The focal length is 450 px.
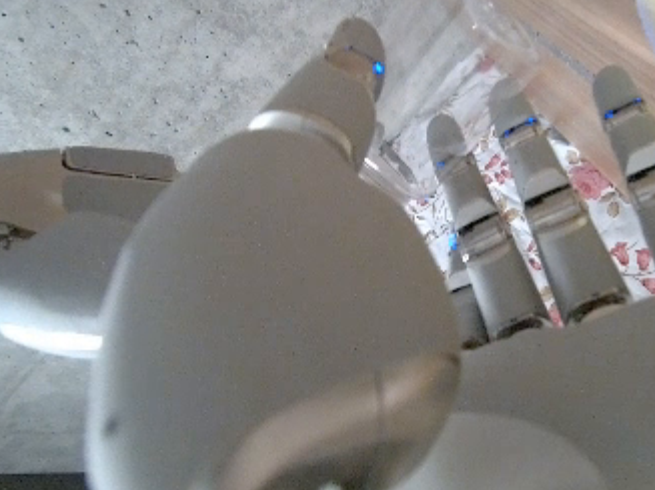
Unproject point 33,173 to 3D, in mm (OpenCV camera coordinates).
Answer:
(-111, -27, 204)

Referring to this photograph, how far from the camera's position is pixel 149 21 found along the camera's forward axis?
739mm

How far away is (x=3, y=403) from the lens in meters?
1.23

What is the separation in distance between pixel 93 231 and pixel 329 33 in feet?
2.37

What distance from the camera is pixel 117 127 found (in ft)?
2.76

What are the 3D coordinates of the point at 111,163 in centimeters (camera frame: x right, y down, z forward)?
(-9.3, -3.5, 22.7)

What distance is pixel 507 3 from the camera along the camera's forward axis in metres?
0.38

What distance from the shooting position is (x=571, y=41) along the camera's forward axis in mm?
300

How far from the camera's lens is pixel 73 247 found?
0.17m

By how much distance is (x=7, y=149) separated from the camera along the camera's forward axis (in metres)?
0.83

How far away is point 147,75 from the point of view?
791mm

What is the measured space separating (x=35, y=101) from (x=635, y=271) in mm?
891

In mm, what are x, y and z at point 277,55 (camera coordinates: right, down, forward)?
(-79, -308, 810)

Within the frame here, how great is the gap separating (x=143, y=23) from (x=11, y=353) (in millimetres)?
749

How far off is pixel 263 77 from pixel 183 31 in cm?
13.6

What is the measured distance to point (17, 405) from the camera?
4.105 feet

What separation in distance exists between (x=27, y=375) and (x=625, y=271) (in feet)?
4.12
